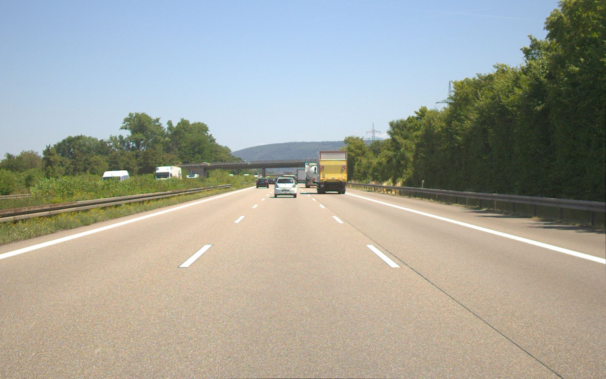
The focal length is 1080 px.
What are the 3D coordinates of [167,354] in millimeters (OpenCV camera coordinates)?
(-1147, 1434, 9268)

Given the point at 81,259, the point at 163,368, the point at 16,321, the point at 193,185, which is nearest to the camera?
the point at 163,368

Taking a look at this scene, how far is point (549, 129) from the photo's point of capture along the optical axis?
51.3 m

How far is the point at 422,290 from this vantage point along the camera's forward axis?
14562mm

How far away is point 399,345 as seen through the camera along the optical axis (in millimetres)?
9784

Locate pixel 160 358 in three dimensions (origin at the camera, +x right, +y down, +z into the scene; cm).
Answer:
(-119, 146, 919)

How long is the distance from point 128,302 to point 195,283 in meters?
2.37

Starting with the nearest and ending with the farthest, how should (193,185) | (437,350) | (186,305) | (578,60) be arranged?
1. (437,350)
2. (186,305)
3. (578,60)
4. (193,185)

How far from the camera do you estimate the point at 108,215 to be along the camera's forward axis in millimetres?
35705

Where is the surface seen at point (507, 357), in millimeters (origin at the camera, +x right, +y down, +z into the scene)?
(1763, 1454, 9214)

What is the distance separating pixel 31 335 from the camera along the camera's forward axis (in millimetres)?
10346

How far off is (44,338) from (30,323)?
44.9 inches

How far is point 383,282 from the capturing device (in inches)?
614

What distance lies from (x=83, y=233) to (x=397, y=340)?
61.1 ft

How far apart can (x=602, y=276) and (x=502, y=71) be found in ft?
188

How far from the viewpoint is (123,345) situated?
9.77 m

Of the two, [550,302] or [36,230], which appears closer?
[550,302]

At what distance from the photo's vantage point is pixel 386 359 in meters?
9.23

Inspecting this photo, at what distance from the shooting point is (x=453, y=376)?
27.3 feet

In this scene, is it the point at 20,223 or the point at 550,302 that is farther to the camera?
the point at 20,223

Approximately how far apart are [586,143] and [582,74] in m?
2.86

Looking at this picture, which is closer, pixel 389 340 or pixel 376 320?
pixel 389 340

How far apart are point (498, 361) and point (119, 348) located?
10.9 feet
